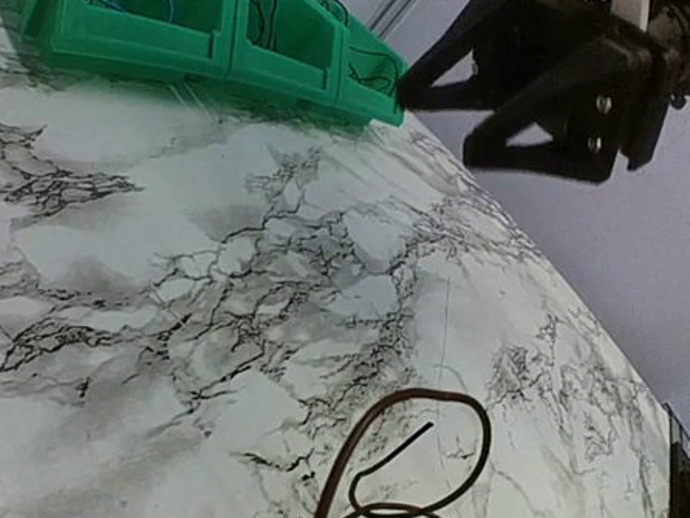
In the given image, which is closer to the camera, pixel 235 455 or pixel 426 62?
pixel 235 455

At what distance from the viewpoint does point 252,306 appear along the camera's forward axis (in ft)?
0.734

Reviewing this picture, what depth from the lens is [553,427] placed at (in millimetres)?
332

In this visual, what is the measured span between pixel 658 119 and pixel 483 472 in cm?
19.0

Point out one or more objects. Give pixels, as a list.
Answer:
- cable [420, 470]

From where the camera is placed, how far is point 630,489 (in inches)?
13.82

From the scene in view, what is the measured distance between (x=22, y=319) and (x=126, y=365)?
3.8cm

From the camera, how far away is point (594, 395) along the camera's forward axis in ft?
1.421

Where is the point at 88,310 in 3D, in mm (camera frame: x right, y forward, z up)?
(-88, 165, -17)

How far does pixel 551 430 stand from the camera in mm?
326

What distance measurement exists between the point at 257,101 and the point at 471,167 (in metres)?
0.242

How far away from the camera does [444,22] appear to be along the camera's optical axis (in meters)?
0.762

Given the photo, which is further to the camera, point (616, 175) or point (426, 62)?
point (616, 175)

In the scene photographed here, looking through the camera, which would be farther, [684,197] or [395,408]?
[684,197]

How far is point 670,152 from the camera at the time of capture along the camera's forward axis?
1.972 feet

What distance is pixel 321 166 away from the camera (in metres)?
0.382

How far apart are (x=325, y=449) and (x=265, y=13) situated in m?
0.382

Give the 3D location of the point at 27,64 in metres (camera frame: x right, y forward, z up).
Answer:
(-0.172, 0.236, 0.109)
